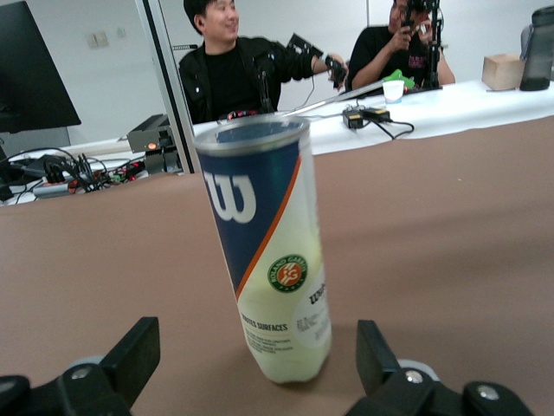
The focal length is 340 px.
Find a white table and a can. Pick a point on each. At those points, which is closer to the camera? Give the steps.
White table: at (450, 95), depth ~ 119.0 cm
Can: at (270, 286), depth ~ 22.7 cm
Depths: 22.7 < 119.0
Closer to the camera: can
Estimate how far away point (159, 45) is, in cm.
61.4
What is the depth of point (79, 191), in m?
0.869
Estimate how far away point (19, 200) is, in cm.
87.6
